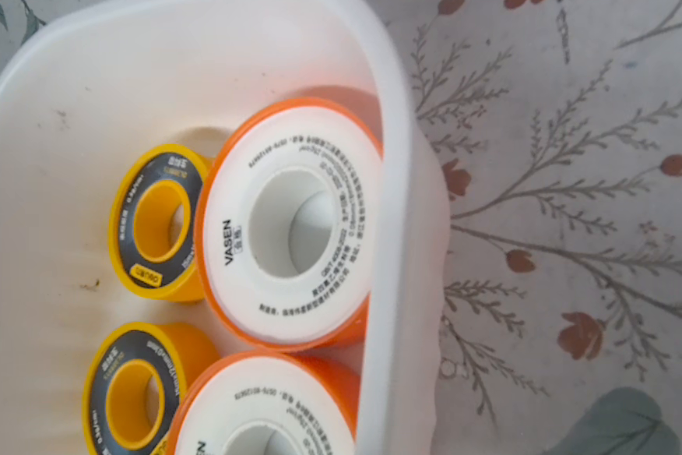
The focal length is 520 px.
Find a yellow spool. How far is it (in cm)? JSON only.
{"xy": [150, 248], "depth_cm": 18.8}
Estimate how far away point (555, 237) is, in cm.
14.6
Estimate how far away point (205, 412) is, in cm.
15.5
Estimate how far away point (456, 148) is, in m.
0.164
